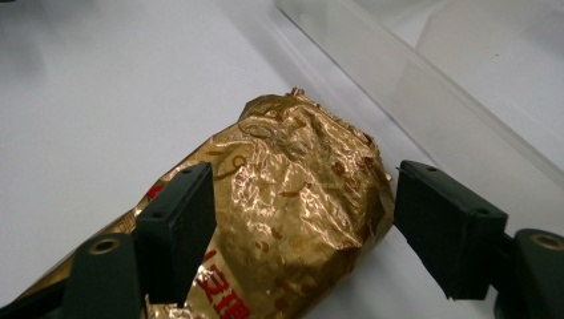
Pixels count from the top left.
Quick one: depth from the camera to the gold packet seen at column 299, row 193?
The camera is 0.109 m from the gold packet seen at column 299, row 193.

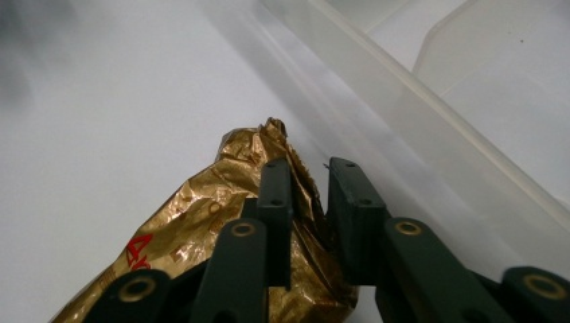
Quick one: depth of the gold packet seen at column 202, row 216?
The camera is 0.088 m from the gold packet seen at column 202, row 216.

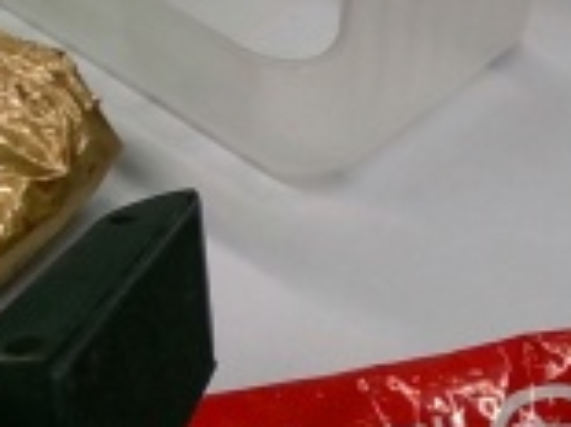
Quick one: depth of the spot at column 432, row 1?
The camera is 0.230 m from the spot at column 432, row 1.

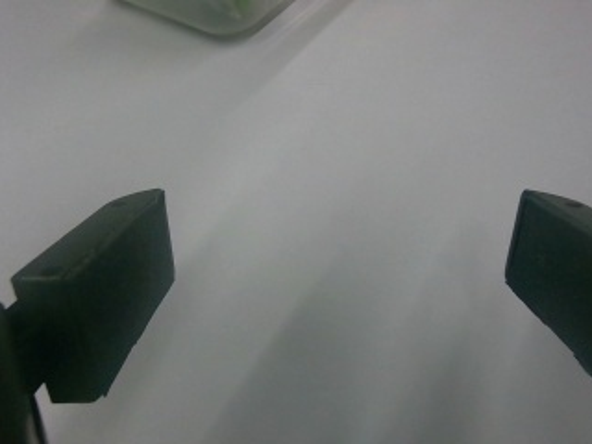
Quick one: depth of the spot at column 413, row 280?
The camera is 0.130 m from the spot at column 413, row 280.

